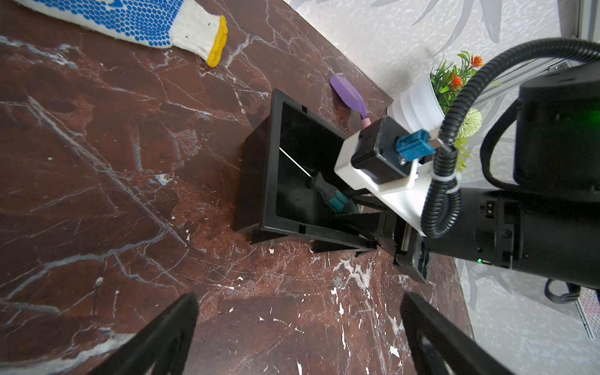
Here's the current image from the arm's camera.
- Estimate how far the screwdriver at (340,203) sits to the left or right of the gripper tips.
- 5.3 centimeters to the right
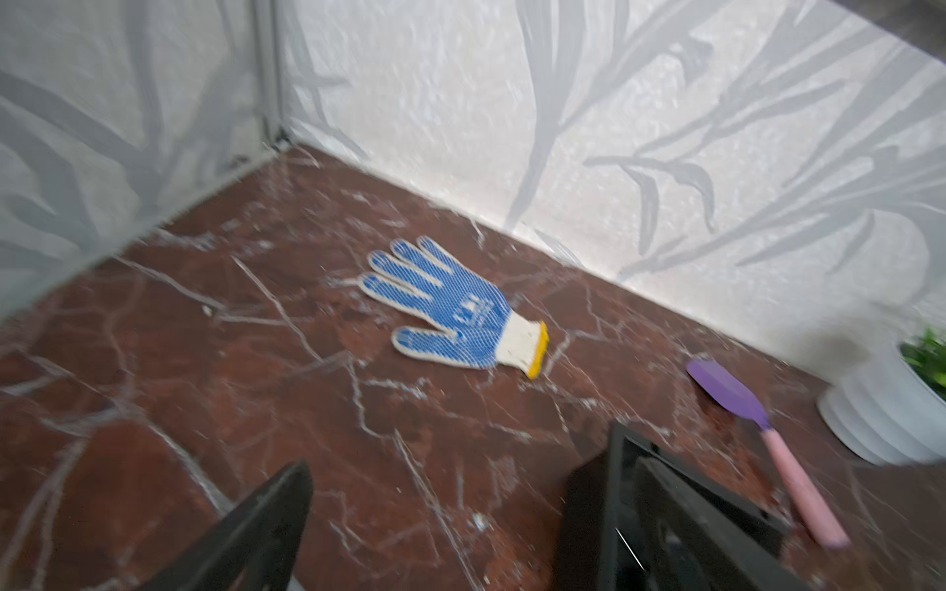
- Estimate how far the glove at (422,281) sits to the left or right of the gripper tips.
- 5.2 centimeters to the left
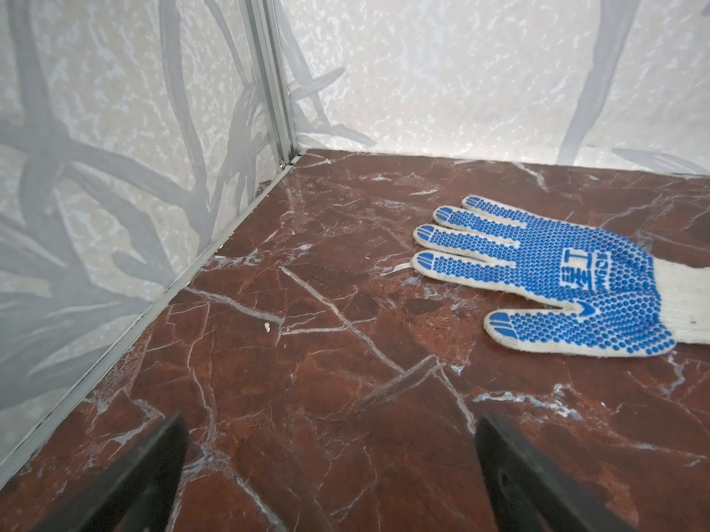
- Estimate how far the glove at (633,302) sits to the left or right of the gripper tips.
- 20.5 centimeters to the right
